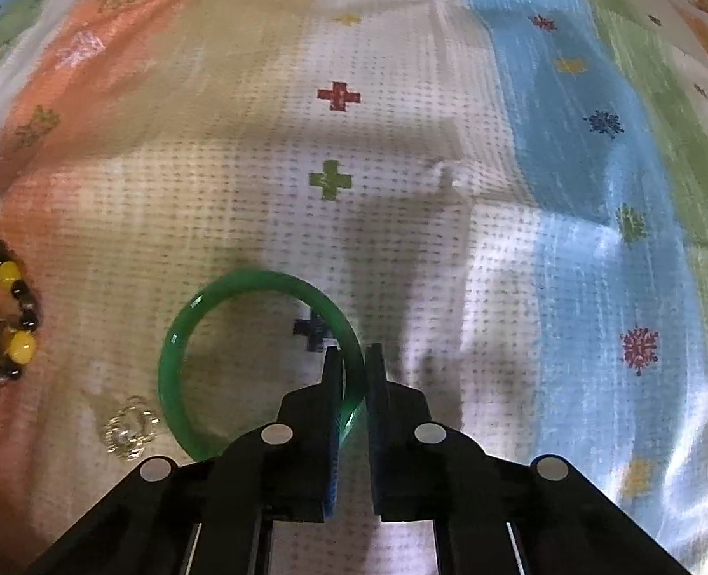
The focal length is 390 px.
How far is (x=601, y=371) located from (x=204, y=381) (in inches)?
6.01

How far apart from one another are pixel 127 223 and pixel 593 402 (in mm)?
205

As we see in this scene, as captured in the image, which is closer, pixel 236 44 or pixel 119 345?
pixel 119 345

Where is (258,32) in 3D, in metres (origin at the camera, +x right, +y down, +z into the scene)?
(-0.055, -0.143, 0.182)

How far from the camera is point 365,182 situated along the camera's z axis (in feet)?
0.47

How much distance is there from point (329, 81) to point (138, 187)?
0.331 feet

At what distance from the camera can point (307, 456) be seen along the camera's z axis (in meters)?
0.07

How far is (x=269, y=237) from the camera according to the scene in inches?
5.61

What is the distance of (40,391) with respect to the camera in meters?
0.12

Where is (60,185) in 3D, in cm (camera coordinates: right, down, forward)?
(-13.6, -4.5, 13.8)

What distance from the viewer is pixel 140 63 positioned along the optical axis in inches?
6.92

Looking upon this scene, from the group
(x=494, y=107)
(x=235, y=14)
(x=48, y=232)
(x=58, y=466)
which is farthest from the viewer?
(x=235, y=14)

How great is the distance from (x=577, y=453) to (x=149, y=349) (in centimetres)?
16.8

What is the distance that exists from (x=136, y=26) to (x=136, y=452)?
0.26 m

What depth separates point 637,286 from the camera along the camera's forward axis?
144 millimetres

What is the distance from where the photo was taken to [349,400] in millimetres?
118

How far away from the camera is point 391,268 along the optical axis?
13.7cm

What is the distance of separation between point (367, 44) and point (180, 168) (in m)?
0.12

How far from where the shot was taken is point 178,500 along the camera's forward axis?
2.51 inches

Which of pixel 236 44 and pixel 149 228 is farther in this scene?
pixel 236 44

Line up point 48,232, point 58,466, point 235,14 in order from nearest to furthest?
point 58,466 → point 48,232 → point 235,14

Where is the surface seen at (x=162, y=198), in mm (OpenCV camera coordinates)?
(-79, -36, 144)
